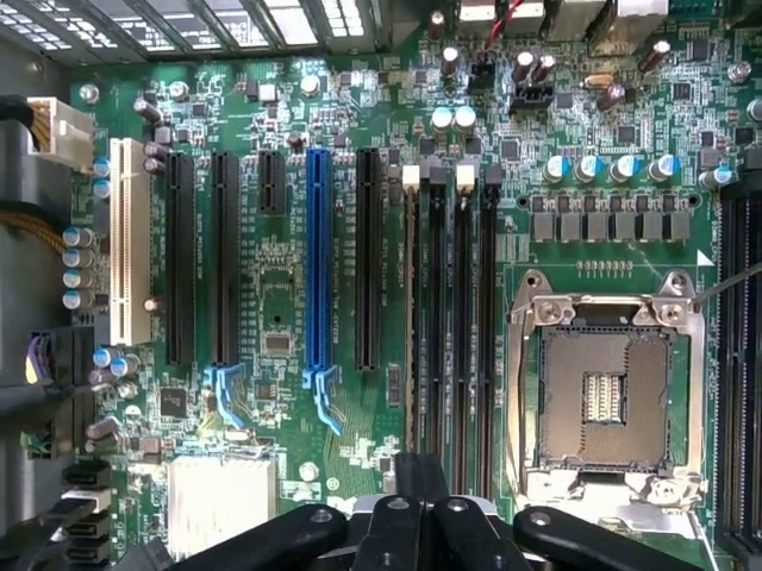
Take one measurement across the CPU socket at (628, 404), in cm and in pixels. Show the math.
Physical size ≈ 7.8 cm
Opposite edges: (505, 404), (703, 404)
Size in pixels = 703 − 505 = 198 px
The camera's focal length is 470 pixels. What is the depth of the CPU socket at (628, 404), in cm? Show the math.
Distance = focal length × physical size ÷ size in pixels = 470 × 7.8 ÷ 198 = 18.5 cm
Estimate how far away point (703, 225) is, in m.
0.185
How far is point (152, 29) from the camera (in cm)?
18.2
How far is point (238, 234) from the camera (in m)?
0.203
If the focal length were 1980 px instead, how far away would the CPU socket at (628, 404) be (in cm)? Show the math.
Distance = focal length × physical size ÷ size in pixels = 1980 × 7.8 ÷ 198 = 78.0 cm
